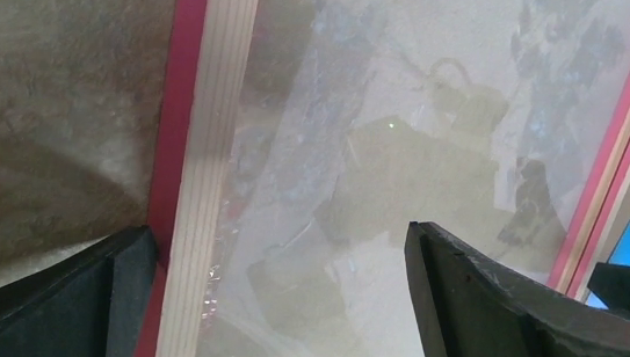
Depth ordering question: the spot at (440, 124) in front of the spot at (258, 62) relative to the camera? nope
Find the depth of the spot at (156, 63). Answer in centimeters. about 13.8 centimetres
From the camera, how far is the spot at (395, 172), in centimeters? about 22.1 centimetres
The spot at (497, 292) — depth, in centimeters? about 9.3 centimetres
Depth-wise, the spot at (525, 85) or the spot at (189, 351): which comes first? the spot at (189, 351)
Measure how far the spot at (395, 172) and the spot at (497, 292) are from each other. Answer in centimeters. about 13.0 centimetres
